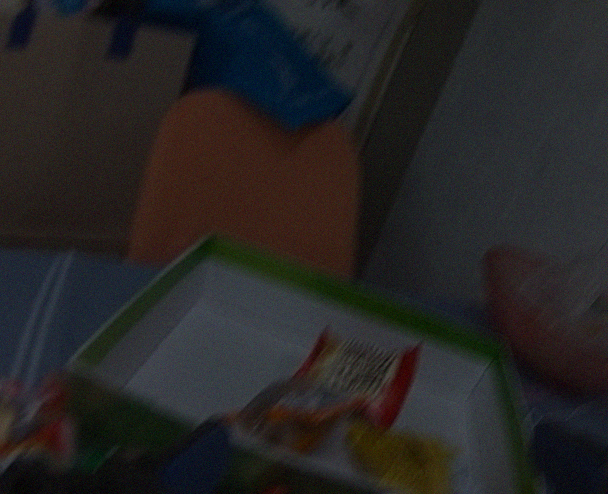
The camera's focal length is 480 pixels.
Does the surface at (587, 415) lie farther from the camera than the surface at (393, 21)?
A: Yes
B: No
B
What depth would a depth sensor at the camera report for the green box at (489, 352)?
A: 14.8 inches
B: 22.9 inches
A
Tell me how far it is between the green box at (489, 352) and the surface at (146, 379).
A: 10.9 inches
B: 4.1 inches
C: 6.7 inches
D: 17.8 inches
A
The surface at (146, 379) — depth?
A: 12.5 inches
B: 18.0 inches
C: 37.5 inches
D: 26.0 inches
A
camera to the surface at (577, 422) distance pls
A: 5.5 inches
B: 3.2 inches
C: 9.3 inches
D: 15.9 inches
D
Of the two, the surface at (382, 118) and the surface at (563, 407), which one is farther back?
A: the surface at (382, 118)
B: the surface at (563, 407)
A
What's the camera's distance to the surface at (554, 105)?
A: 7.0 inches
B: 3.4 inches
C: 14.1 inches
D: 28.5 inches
D
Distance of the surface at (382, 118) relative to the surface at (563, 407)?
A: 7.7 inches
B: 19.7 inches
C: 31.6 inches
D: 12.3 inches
C
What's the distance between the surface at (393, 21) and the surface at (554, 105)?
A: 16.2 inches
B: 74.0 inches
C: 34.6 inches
A
